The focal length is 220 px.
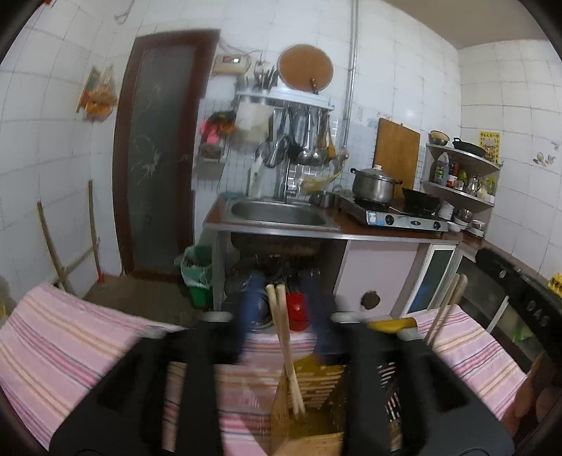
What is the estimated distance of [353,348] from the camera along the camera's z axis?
0.064 meters

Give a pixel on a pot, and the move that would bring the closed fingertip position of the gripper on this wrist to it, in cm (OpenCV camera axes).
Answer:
(374,184), offset (49.3, -24.0, 92.8)

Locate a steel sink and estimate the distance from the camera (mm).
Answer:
[278, 214], 1041 mm

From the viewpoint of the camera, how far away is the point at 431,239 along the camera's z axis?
1032 mm

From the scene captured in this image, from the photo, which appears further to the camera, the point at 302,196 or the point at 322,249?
the point at 302,196

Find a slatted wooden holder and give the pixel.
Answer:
[309, 396]

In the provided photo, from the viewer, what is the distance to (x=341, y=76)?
1.197 meters

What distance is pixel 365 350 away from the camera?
6.2cm

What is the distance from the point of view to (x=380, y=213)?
1.006m

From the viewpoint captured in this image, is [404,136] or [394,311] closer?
[394,311]

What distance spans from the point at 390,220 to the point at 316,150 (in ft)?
1.978

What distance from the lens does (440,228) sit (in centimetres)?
109.8

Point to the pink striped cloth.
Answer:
(70, 344)

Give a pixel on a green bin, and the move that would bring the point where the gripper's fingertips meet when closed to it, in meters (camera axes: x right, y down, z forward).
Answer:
[198, 277], offset (-0.429, 0.248, 0.922)

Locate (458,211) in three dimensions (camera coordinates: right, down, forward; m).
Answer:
(1.574, -0.105, 1.447)

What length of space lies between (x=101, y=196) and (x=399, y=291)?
2.204 m

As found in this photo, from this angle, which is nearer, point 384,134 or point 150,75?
point 150,75

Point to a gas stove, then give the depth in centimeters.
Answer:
(397, 218), 102.3 centimeters

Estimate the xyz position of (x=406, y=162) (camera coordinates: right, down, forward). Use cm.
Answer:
(97.5, -47.5, 144.4)

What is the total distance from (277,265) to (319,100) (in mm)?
1052

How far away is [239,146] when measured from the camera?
1.251 m

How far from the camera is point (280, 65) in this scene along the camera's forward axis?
3.625 feet

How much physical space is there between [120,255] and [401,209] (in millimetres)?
2046
